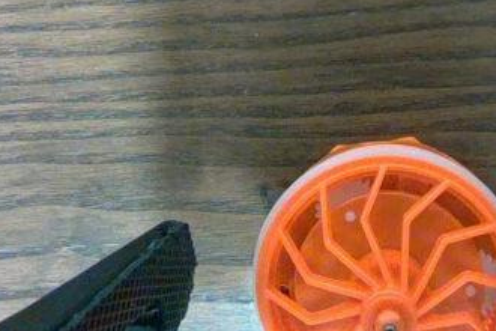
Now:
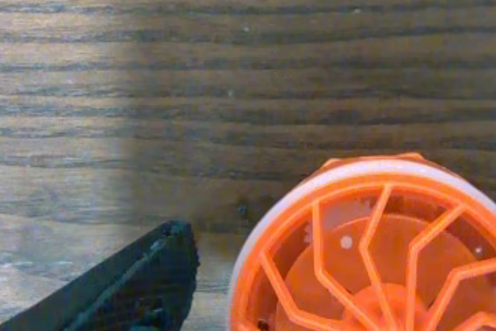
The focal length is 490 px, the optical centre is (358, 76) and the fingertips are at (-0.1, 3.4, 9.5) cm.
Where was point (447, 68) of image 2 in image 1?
[436, 60]
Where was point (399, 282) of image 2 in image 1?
[395, 247]
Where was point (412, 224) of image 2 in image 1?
[405, 199]
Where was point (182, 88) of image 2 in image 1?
[204, 89]
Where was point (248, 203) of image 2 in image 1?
[267, 187]
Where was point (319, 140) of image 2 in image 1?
[326, 129]
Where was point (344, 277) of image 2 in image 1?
[349, 245]
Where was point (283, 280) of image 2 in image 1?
[298, 250]
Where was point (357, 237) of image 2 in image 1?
[358, 211]
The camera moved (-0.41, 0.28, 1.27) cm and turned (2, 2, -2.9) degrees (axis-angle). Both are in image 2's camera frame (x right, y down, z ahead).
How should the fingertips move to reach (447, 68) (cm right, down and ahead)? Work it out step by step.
Match in image 1: (436, 60)
Lens distortion: small
With the camera's turn undone = (436, 60) rotated by (-2, -2, 2.9) degrees = (419, 81)
Parallax in x = 419 - 447 = -28 px
Pixels from centre = 419 - 358 = 61 px
Depth = (focal length * move right - pixels from centre * move ahead) / parallax = (490 * (-0.41) - 61 * 1.27) / (-28) = (-200.9 - 77.47) / (-28) = -278.37 / (-28) = 9.9 cm
Right of the camera = (x - centre x) * depth / focal length = (447 - 358) * 9.9 / 490 = 1.8 cm
Down from the camera = (y - centre y) * depth / focal length = (68 - 76) * 9.9 / 490 = -0.2 cm
Offset = (right, down, depth) - fingertips = (1.8, -0.2, 9.9) - (-0.1, 3.4, 9.5) = (1.9, -3.6, 0.4) cm
Is that point where the fingertips would close? no
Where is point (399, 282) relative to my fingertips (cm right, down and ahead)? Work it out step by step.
Match in image 1: (395, 247)
Lens distortion: small
With the camera's turn undone = (395, 247) rotated by (-2, -2, 2.9) degrees = (369, 267)
Parallax in x = 369 - 399 = -30 px
Pixels from centre = 369 - 358 = 11 px
Depth = (focal length * move right - pixels from centre * move ahead) / parallax = (490 * (-0.41) - 11 * 1.27) / (-30) = (-200.9 - 13.97) / (-30) = -214.87 / (-30) = 7.2 cm
Right of the camera = (x - centre x) * depth / focal length = (399 - 358) * 7.2 / 490 = 0.6 cm
Down from the camera = (y - centre y) * depth / focal length = (282 - 76) * 7.2 / 490 = 3.0 cm
Offset = (right, down, depth) - fingertips = (0.6, 3.0, 7.2) - (-0.1, 3.4, 9.5) = (0.7, -0.4, -2.3) cm
Is that point where the fingertips would close? maybe
